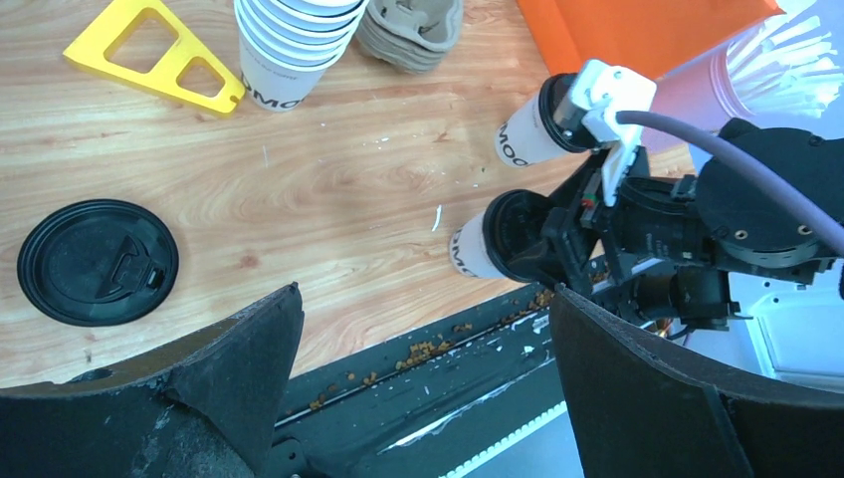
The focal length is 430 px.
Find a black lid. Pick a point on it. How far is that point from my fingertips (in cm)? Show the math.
Where the fingertips would meet: pixel (425, 293), depth ≈ 14.9 cm
Black lid: pixel (98, 259), depth ≈ 30.8 cm
Forward = object depth - fingertip depth = 30.8 - 14.9 = 15.9 cm
Right of the fingertips ≈ -23.9 cm
Down from the fingertips ≈ -0.6 cm
Straight-line distance = √(forward² + right² + down²) = √(15.9² + (-23.9)² + (-0.6)²) = 28.7 cm
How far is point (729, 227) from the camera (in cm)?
19.6
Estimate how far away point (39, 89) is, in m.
0.346
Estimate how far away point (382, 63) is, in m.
0.500
